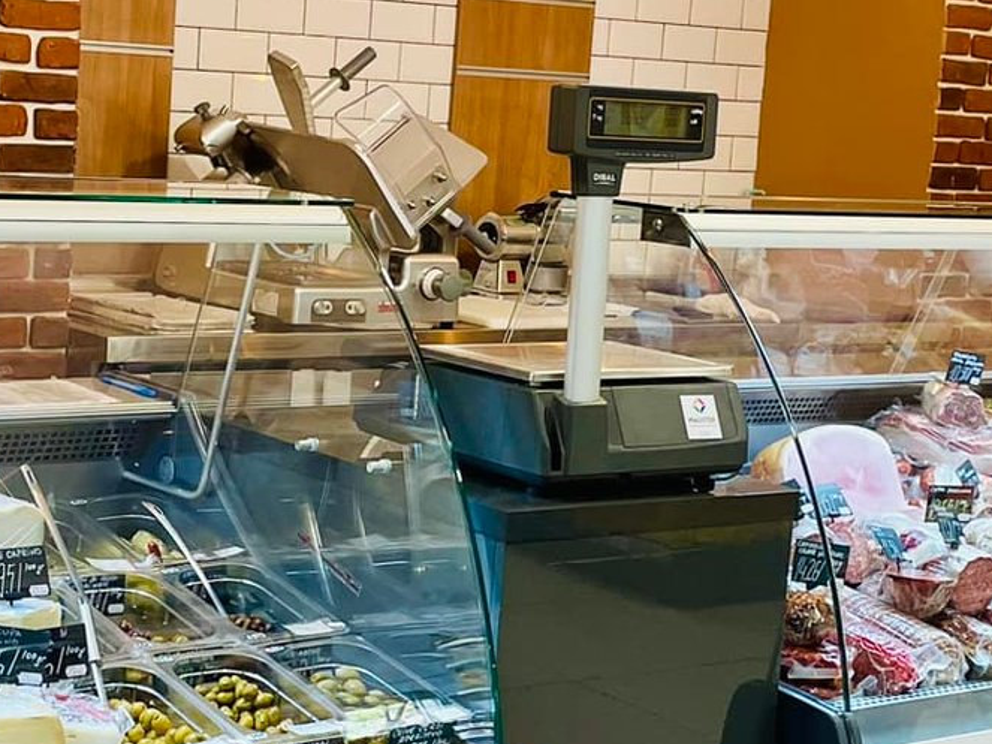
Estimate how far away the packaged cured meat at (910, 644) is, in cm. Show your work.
Opposite edges: (839, 617), (965, 679)
Real span ~ 20.4 cm
Span in pixels = sqrt((965 - 839)**2 + (679 - 617)**2) = 140 px
Focal length ~ 2120 px
Distance = focal length * real span / span in pixels = 2120 * 20.4 / 140 = 308.9 cm
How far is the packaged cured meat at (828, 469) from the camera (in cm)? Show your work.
Opposite edges: (750, 464), (908, 505)
Real span ~ 25.8 cm
Span in pixels = sqrt((908 - 750)**2 + (505 - 464)**2) = 163 px
Distance = focal length * real span / span in pixels = 2120 * 25.8 / 163 = 335.6 cm
